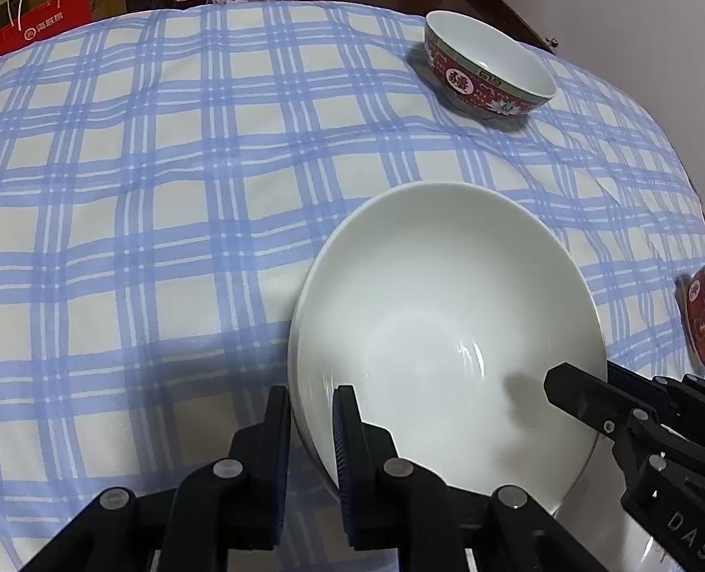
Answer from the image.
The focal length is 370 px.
[INFO] can see the blue-checked tablecloth: yes
[INFO] large white bowl (x, y): 444,325
